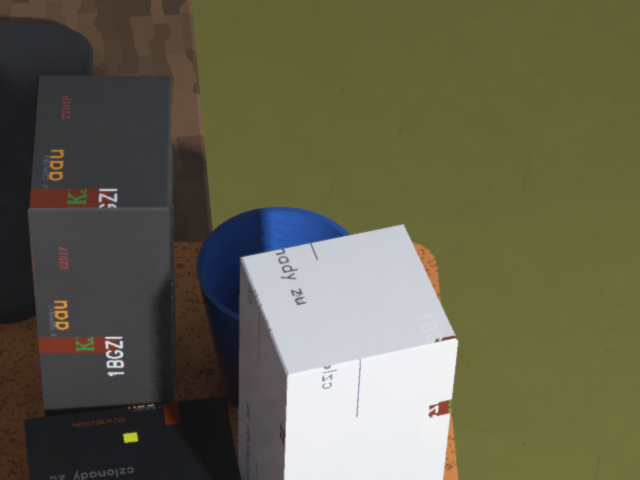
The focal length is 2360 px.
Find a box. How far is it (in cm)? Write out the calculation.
Position in the image: (103, 241)
Edges: (98, 75), (104, 409)
Span in the image = sqrt((104 - 98)**2 + (409 - 75)**2) = 334 px
Physical span ~ 15.3 cm
Distance = focal length * physical span / span in the image = 2360 * 15.3 / 334 = 108.1 cm
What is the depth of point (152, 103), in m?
1.026
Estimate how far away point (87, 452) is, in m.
1.047
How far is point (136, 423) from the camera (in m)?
1.059
